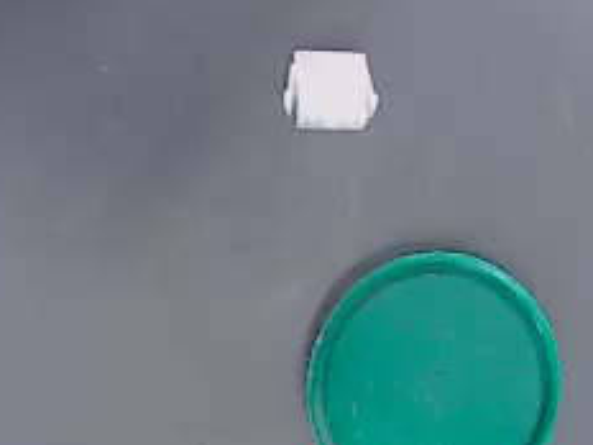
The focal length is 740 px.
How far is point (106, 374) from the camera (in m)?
0.212
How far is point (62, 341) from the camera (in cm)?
21.4
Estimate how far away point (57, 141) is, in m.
0.235
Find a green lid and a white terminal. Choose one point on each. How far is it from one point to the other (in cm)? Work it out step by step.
Green lid: at (430, 384), depth ≈ 21.7 cm
White terminal: at (328, 93), depth ≈ 23.8 cm
Gap in the image plane ≈ 9.8 cm
Depth gap = 23.8 − 21.7 = 2.1 cm
Distance = √(gap in the image plane² + depth gap²) = √(9.8² + 2.1²) = 10.0 cm
